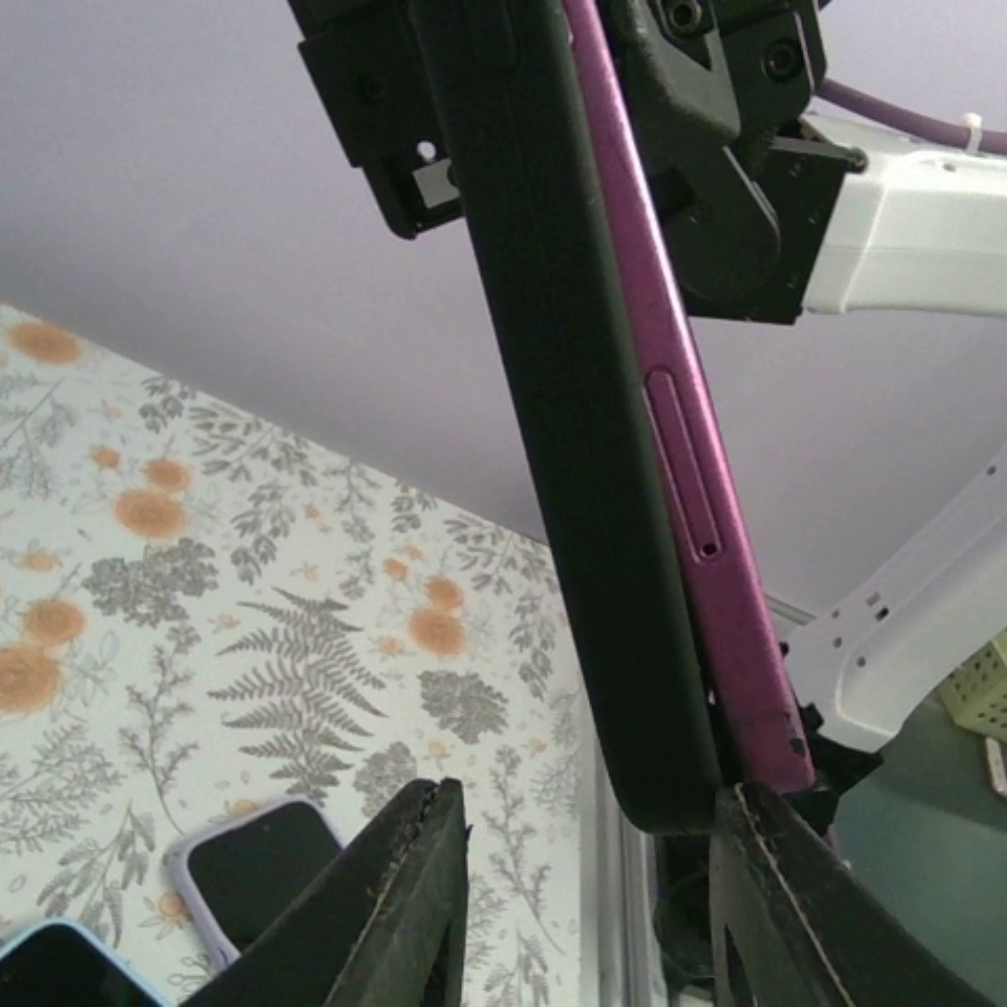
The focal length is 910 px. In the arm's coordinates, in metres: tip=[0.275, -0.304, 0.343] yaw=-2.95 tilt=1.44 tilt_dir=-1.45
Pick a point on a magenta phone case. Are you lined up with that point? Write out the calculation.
Magenta phone case: at (710, 504)
Spot straight below the gripper: below the image
Gap right in the image: about -0.001 m
Gap up in the image: about 0.021 m
Image right, in the arm's axes = (cos(yaw), sin(yaw)) = (cos(-2.95), sin(-2.95)) = (-0.982, -0.190)
Image up, in the arm's axes = (-sin(yaw), cos(yaw)) = (0.190, -0.982)
Move = gap right * image right + gap up * image up = -0.001 * (-0.982, -0.190) + 0.021 * (0.190, -0.982) = (0.005, -0.020) m
Goal = tip + move = (0.275, -0.304) + (0.005, -0.020) = (0.280, -0.324) m
Length of the move = sqrt(0.005^2 + (-0.020)^2) = 0.021 m
Lined up (within 0.02 m)? 0.021 >= 0.02, so no
